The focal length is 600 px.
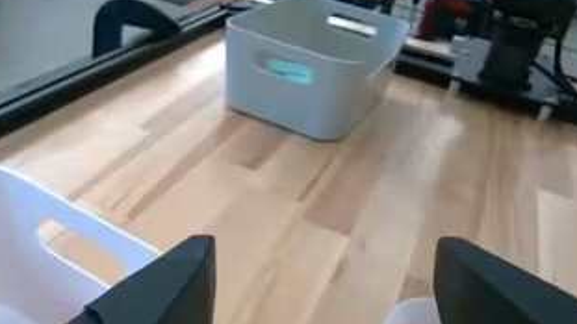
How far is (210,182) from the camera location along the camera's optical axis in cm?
46.0

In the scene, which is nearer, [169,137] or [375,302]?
[375,302]

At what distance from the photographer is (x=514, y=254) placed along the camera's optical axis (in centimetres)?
44.7

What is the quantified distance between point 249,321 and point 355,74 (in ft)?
0.870

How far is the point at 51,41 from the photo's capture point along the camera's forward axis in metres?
3.012

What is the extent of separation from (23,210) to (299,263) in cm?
17.8

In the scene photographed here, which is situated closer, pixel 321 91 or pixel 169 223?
pixel 169 223

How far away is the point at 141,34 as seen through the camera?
68.9 centimetres

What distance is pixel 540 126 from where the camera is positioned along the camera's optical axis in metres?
0.691

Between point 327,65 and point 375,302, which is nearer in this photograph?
point 375,302

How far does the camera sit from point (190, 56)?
688 mm

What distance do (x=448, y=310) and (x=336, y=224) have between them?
1.116ft

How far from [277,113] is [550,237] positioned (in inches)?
10.09

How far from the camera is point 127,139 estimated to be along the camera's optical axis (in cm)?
49.2

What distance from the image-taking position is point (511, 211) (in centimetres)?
50.4

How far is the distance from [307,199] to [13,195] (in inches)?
9.18

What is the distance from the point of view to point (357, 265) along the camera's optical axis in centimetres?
40.2

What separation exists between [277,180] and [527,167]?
26.4cm

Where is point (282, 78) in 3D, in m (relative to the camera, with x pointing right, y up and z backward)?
(-0.005, 0.075, -0.543)

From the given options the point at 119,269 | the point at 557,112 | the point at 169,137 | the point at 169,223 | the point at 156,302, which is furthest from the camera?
the point at 557,112

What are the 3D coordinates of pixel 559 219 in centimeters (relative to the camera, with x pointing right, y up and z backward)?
(22.7, -4.8, -50.5)

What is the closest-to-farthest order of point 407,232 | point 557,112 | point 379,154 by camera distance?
point 407,232, point 379,154, point 557,112

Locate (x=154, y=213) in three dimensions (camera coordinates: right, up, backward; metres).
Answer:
(-0.092, -0.036, -0.411)
